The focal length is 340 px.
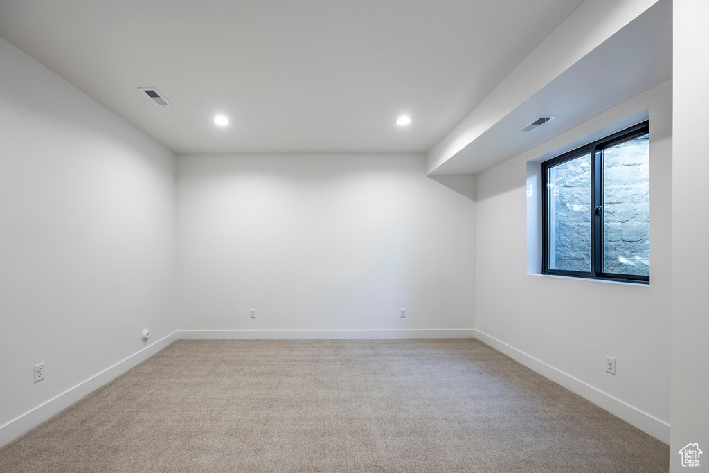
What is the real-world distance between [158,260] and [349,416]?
125 inches

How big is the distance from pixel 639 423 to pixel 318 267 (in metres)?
3.64

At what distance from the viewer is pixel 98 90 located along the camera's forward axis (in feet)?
9.54

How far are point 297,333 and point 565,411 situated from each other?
327 cm

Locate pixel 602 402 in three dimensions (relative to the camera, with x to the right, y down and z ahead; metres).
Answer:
(1.93, 1.29, 2.63)

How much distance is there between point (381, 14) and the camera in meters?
1.96

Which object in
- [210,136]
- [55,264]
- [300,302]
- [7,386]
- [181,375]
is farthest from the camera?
[300,302]

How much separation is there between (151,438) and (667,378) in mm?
3363

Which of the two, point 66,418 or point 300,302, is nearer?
point 66,418

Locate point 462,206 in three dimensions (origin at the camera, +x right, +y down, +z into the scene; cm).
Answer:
(157, -44, 496)

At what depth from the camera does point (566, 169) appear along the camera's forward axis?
341cm

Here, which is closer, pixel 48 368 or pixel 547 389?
pixel 48 368

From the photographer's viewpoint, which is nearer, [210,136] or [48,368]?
[48,368]

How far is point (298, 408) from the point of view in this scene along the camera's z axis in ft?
8.79

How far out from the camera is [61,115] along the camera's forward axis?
270 cm

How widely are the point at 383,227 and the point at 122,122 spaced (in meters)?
3.32

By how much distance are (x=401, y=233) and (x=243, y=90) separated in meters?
2.85

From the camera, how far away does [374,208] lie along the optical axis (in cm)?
491

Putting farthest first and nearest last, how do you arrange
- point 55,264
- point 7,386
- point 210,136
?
point 210,136
point 55,264
point 7,386

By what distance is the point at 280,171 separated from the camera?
4.89m

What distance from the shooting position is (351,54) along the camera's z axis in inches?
93.1

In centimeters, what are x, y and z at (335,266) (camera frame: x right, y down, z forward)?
(-27, 43, 487)

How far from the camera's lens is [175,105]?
3.21m
